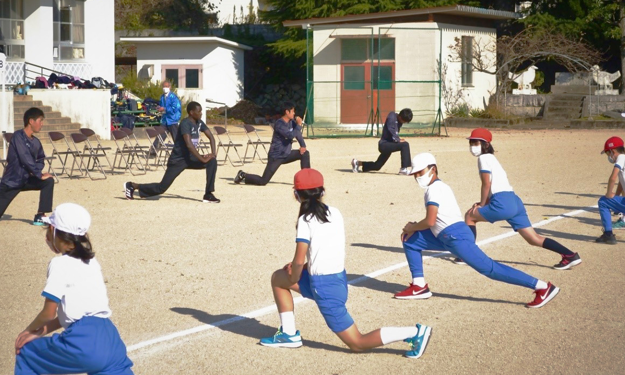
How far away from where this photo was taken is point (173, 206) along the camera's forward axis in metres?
12.3

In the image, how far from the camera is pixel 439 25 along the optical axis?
94.5ft

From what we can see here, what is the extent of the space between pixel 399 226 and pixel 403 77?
19.3 m

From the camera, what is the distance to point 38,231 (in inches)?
400

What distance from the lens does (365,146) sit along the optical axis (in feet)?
73.8

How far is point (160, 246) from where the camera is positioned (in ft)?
30.0

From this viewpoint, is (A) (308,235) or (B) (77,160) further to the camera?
(B) (77,160)

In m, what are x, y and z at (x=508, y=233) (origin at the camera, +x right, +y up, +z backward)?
(2.43, -0.57, -10.06)

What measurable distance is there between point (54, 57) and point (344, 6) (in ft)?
38.5

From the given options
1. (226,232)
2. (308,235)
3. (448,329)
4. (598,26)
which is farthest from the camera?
(598,26)

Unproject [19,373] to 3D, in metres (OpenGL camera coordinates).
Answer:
(-1.43, -0.91, -3.91)

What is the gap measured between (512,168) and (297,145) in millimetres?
7036

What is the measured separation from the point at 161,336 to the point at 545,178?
1106cm

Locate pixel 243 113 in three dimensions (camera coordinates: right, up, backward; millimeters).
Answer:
(-2960, 3154, -34576)

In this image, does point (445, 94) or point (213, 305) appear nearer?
point (213, 305)

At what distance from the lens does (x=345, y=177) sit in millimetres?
15649

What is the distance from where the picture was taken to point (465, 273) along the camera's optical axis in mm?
7935

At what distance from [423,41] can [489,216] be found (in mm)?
21776

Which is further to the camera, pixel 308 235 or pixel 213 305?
pixel 213 305

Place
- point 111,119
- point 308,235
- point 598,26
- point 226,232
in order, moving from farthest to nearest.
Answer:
1. point 598,26
2. point 111,119
3. point 226,232
4. point 308,235

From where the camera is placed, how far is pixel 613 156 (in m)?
9.28

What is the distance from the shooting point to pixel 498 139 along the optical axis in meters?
24.3

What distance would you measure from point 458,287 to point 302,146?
6945mm
